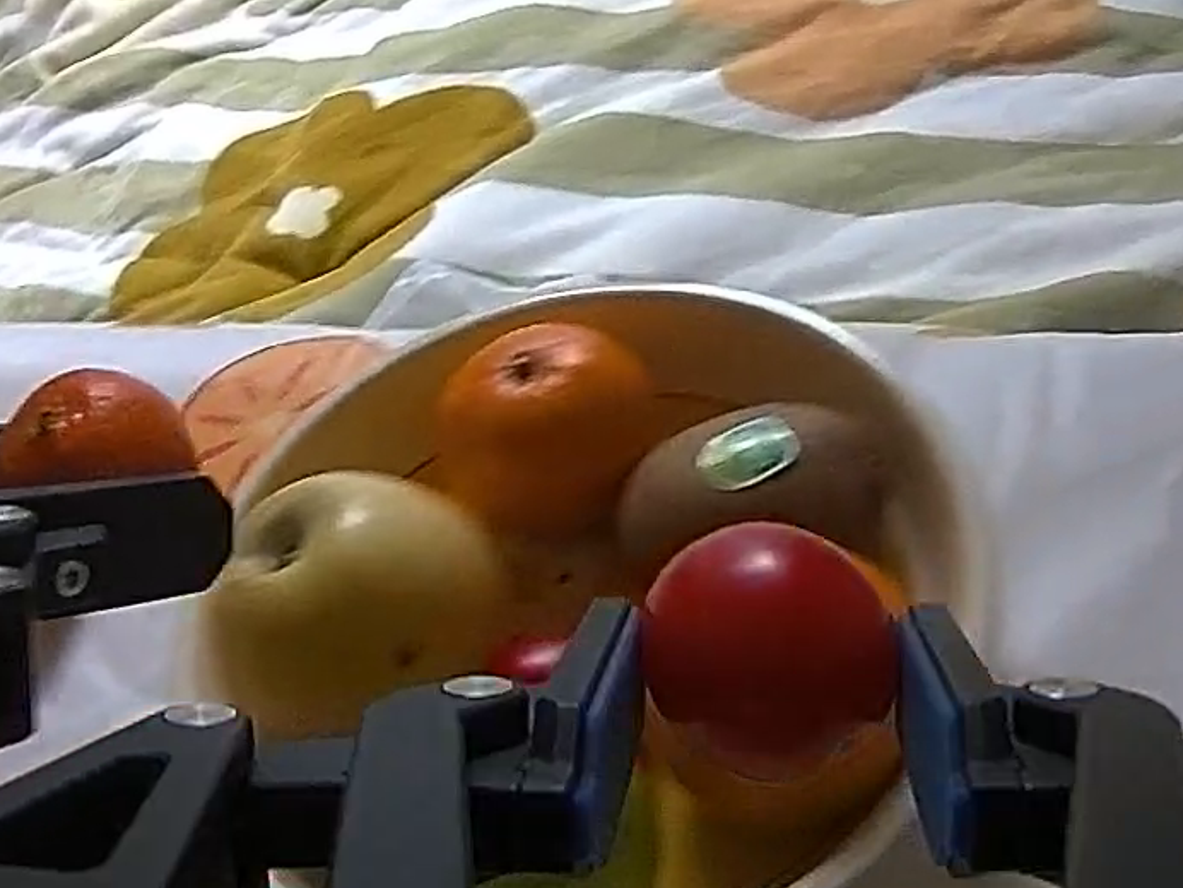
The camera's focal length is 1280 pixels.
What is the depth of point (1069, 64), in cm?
77.3
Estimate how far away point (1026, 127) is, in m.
0.732
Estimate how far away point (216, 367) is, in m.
0.418
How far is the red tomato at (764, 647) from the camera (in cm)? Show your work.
True size ≈ 2.6 cm
Edges: (668, 719), (864, 573)
Apparent size = √((864 − 668)² + (719 − 573)²) = 244 px
Depth = focal length × true size ÷ apparent size = 1280 × 2.6 ÷ 244 = 13.6 cm
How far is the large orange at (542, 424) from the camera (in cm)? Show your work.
True size ≈ 5.3 cm
Edges: (454, 369), (626, 476)
Apparent size = √((626 − 454)² + (476 − 369)²) = 203 px
Depth = focal length × true size ÷ apparent size = 1280 × 5.3 ÷ 203 = 33.4 cm
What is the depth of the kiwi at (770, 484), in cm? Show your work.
True size ≈ 6.2 cm
Edges: (622, 499), (884, 473)
Apparent size = √((884 − 622)² + (499 − 473)²) = 263 px
Depth = focal length × true size ÷ apparent size = 1280 × 6.2 ÷ 263 = 30.2 cm
